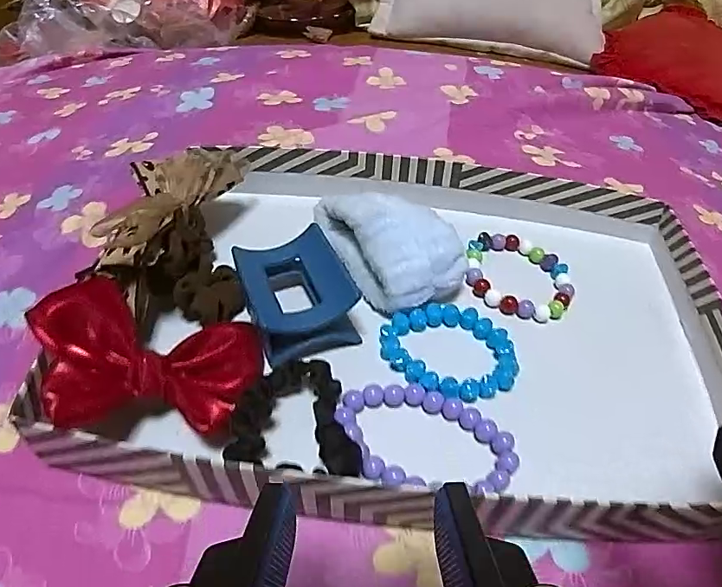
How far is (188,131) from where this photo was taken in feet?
1.487

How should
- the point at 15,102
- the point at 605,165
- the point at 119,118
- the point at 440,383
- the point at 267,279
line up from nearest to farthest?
the point at 440,383, the point at 267,279, the point at 605,165, the point at 119,118, the point at 15,102

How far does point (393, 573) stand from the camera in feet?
0.579

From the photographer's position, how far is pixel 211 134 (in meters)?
0.444

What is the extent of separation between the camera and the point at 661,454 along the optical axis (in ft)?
0.704

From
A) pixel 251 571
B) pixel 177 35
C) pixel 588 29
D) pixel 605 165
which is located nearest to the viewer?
pixel 251 571

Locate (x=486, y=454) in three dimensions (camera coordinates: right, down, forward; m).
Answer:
(0.053, 0.068, 0.215)

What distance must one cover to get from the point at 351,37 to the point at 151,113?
466mm

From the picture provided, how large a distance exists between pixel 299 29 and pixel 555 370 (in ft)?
2.536

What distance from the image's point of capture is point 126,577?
0.553 feet

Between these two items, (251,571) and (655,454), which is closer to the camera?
(251,571)

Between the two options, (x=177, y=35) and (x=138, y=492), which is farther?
(x=177, y=35)

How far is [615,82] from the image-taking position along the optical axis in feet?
1.851

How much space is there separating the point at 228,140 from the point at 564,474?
0.367 m

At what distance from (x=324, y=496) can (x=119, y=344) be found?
111 mm

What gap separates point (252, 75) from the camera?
567 millimetres

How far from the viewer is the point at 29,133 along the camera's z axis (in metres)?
0.474

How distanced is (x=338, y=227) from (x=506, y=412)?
13.3 centimetres

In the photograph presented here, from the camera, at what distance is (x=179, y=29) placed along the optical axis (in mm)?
726

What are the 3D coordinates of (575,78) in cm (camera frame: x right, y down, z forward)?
(25.8, -27.1, 58.1)

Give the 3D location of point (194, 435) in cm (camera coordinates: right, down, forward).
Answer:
(-7.2, 6.0, 21.6)

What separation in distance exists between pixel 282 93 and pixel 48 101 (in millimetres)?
303
